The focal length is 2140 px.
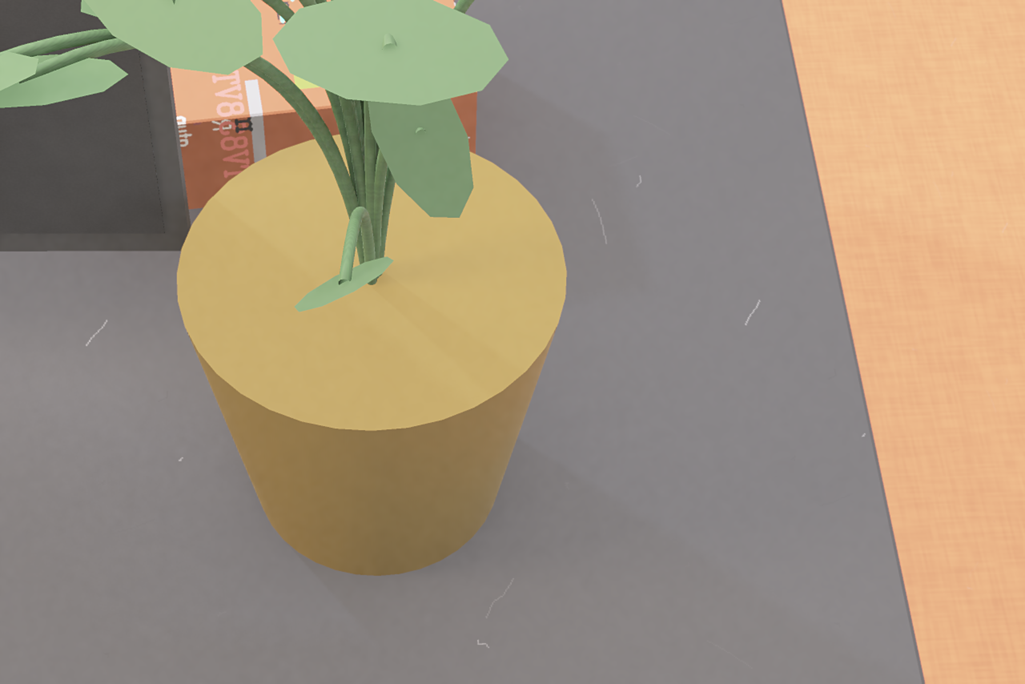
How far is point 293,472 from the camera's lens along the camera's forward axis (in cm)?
78.4

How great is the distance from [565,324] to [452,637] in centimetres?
16.4

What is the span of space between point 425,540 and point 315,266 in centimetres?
12.1

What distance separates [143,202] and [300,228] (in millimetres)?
63

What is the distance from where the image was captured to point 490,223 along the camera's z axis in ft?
2.62

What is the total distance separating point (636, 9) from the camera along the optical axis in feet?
3.48

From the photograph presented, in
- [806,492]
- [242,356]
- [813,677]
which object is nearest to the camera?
[242,356]

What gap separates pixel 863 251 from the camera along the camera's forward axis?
1.80 metres

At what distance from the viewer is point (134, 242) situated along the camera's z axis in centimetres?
82.8

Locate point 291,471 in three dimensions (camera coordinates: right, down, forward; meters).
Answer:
(-0.081, 0.047, 0.784)

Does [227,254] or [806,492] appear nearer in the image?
[227,254]

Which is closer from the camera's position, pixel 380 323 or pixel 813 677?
pixel 380 323

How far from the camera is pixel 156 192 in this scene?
2.643 feet

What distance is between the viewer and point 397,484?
780 millimetres

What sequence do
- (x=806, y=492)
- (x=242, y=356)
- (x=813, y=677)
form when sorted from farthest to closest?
(x=806, y=492), (x=813, y=677), (x=242, y=356)

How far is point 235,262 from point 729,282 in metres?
0.26

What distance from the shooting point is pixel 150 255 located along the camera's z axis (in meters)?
0.95

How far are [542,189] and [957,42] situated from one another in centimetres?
107.1

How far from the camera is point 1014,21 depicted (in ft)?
6.50

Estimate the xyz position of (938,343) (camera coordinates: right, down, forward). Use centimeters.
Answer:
(34.6, 0.1, 174.1)

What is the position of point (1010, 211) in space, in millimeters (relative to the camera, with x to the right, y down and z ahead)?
(426, -112, 1833)

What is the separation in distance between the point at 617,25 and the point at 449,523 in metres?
0.33
